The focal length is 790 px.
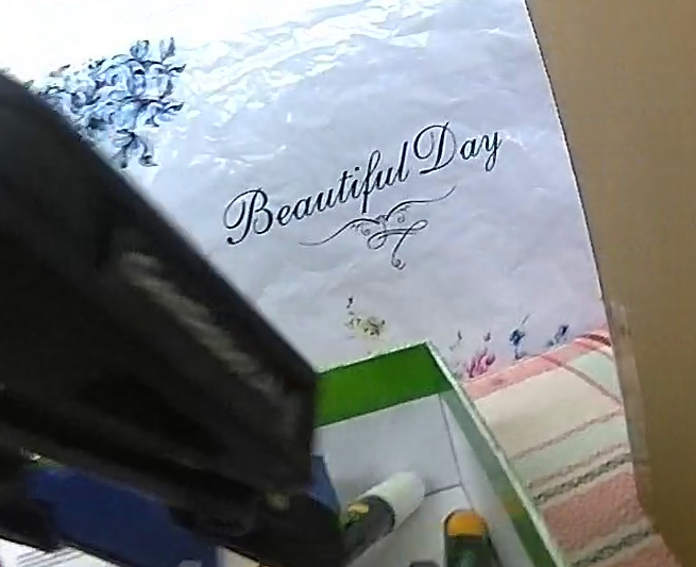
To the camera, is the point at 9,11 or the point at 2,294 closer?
the point at 2,294

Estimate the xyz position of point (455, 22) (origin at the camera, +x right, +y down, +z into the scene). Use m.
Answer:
(0.064, -0.157, 0.454)

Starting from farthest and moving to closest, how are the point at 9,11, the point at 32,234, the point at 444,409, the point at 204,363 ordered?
the point at 9,11 → the point at 444,409 → the point at 204,363 → the point at 32,234

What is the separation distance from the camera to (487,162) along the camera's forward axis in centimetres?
46.4

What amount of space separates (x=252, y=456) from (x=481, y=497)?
0.595ft

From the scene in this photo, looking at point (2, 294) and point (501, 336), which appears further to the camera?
point (501, 336)

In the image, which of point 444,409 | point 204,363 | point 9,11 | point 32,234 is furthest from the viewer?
point 9,11

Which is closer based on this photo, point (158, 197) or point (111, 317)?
point (111, 317)

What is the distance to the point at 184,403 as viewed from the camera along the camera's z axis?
0.300 ft

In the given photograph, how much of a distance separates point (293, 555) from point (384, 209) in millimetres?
327

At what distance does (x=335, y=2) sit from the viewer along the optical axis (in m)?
0.442

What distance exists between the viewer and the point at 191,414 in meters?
0.094

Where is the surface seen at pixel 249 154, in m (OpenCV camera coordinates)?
(-0.055, -0.073, 0.439)

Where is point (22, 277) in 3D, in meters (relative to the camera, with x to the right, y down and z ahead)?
(-0.031, -0.001, 0.071)

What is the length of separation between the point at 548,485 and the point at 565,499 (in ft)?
0.049

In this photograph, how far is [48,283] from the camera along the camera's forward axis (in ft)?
0.235

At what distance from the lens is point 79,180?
0.074 metres

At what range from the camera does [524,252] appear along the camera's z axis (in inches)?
18.64

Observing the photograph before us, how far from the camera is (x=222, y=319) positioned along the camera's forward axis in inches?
3.66

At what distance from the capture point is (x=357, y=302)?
45.9 cm

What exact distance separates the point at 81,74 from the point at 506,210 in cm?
26.0

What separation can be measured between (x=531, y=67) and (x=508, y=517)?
330 millimetres

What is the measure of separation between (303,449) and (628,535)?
19.2cm
